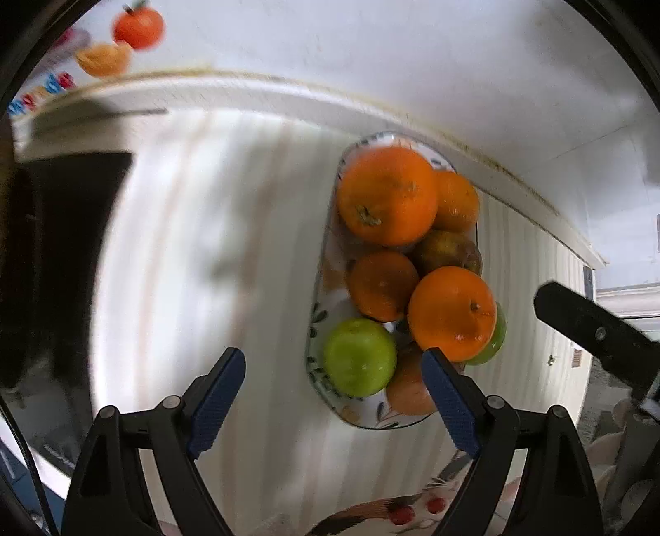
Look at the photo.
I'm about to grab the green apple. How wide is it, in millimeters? 51 millimetres
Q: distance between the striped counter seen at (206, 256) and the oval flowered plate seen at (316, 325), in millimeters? 107 millimetres
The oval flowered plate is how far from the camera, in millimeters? 182 millimetres
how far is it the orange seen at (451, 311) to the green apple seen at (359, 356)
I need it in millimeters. 64 millimetres
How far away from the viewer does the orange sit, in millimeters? 134 millimetres
